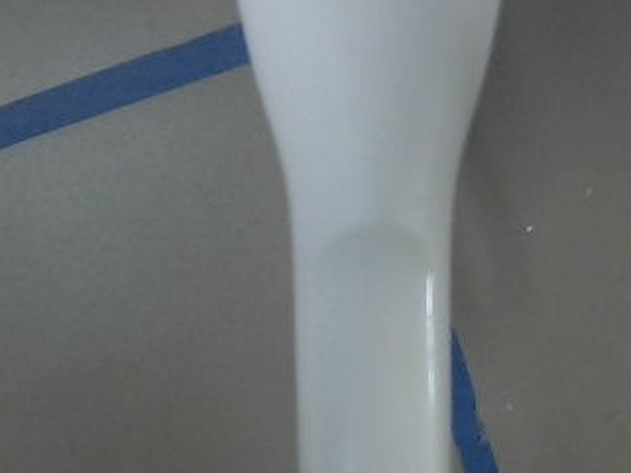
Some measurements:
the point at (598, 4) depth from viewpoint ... 22.0 cm
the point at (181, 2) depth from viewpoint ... 21.2 cm
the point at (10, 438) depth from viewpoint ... 25.7 cm
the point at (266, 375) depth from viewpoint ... 25.5 cm
